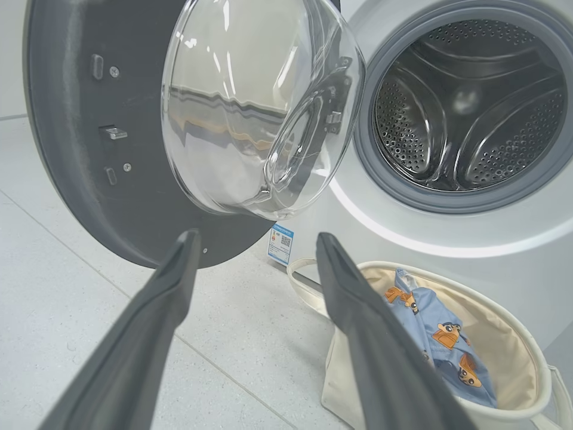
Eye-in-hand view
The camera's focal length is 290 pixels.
The nearer to the camera, of the point at (344, 289) and the blue label sticker near (280, 243), is the point at (344, 289).
The nearer to the camera, of the point at (118, 63) and the point at (375, 165), is the point at (118, 63).
The nearer to the camera, of the point at (17, 387) and the point at (77, 315), is the point at (17, 387).
A straight line from the blue label sticker near (280, 243) to the point at (118, 63) would be 0.644 metres long.
